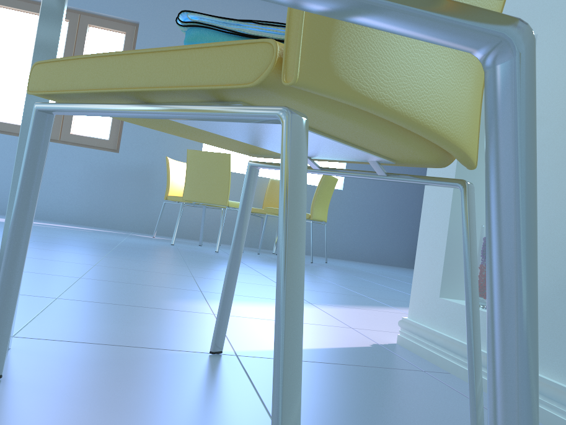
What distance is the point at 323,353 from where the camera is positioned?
1053 mm

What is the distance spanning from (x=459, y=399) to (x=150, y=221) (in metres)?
4.66

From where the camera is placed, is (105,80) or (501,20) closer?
(501,20)

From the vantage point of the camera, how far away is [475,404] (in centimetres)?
63

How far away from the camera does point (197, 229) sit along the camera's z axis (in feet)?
17.5

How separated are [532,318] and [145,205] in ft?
17.1

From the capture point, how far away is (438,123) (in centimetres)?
54

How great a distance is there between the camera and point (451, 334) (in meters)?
1.07

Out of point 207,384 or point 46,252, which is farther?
point 46,252

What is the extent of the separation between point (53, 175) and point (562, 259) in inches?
195

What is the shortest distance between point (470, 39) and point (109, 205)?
17.2ft

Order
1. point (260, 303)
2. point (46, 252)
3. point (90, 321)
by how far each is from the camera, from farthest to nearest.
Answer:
1. point (46, 252)
2. point (260, 303)
3. point (90, 321)

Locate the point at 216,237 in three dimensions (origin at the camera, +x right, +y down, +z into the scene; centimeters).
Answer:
(-65, 25, 538)

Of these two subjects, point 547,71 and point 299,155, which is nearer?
point 299,155

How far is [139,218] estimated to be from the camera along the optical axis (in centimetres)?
522

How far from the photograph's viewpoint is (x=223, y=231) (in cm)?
540

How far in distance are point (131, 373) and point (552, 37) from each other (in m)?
0.84

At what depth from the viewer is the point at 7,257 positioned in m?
0.64

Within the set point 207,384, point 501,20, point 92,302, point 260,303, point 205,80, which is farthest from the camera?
point 260,303

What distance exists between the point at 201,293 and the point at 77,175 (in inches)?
151

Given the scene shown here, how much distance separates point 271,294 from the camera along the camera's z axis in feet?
6.13

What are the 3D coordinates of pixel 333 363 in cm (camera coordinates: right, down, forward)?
(9, 27, 98)

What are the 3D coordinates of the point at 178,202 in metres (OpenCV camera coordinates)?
(-0.88, -0.08, 4.67)
